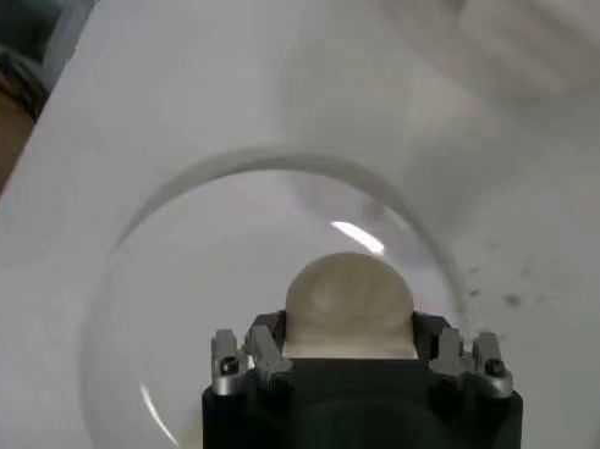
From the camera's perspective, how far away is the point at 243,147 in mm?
345

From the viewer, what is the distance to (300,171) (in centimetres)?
32.8

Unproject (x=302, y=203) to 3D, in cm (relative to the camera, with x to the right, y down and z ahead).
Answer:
(0.3, -1.8, 33.6)

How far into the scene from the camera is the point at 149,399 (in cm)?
34.6

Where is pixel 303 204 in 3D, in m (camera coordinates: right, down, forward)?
(0.004, -0.017, 0.337)

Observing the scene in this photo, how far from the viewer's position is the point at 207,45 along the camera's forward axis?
0.339m

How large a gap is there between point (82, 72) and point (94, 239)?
0.443 ft

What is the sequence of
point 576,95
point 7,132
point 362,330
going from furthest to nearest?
1. point 7,132
2. point 576,95
3. point 362,330

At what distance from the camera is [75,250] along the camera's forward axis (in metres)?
0.340

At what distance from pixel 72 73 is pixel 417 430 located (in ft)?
1.165

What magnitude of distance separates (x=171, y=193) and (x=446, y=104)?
0.255m

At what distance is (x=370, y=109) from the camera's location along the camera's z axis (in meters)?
0.351

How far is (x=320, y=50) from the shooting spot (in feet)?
1.134

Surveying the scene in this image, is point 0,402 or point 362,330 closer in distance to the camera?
point 362,330

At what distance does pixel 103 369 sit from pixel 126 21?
0.928ft

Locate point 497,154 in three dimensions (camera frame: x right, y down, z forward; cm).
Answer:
(18.6, -6.6, 36.3)

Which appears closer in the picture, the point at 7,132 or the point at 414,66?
the point at 414,66

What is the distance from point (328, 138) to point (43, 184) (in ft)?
0.771

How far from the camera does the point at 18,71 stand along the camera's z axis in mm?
817

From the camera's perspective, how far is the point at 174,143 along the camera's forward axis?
341 millimetres

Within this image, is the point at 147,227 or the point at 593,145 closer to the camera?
the point at 147,227

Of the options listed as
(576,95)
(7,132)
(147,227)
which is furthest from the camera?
(7,132)

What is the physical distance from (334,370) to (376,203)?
19.5cm
